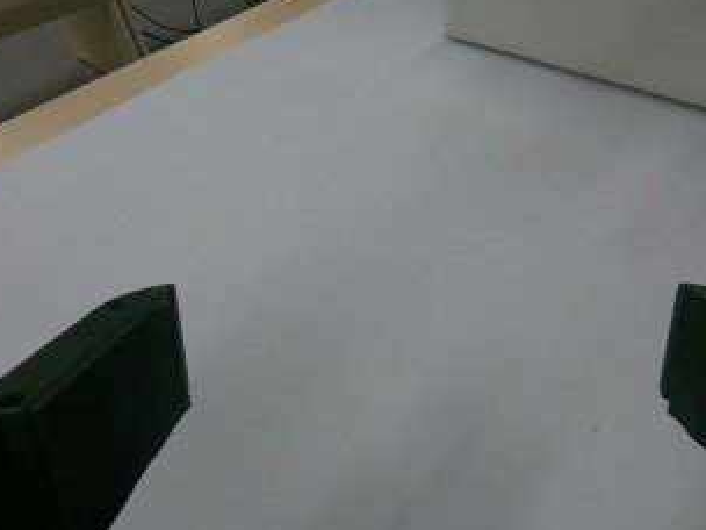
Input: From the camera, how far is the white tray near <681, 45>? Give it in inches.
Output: Looks like 10.7 inches.
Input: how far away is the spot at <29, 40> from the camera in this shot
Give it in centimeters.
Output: About 207.4 centimeters from the camera.
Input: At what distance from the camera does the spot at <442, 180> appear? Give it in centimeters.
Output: 27.3 centimeters.
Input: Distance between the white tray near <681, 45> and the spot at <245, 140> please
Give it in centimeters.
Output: I get 26.0 centimeters.
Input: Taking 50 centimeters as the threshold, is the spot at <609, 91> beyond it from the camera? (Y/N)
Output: N
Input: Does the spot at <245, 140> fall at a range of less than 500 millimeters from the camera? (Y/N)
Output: Y
